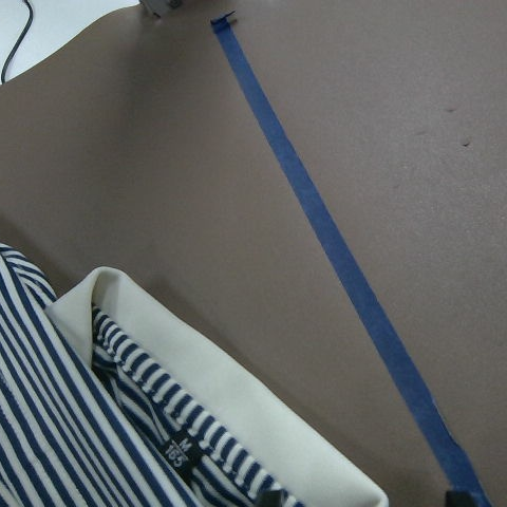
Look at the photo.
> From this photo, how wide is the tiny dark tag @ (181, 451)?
From the image, the width of the tiny dark tag @ (181, 451) is estimated at 1.3cm.
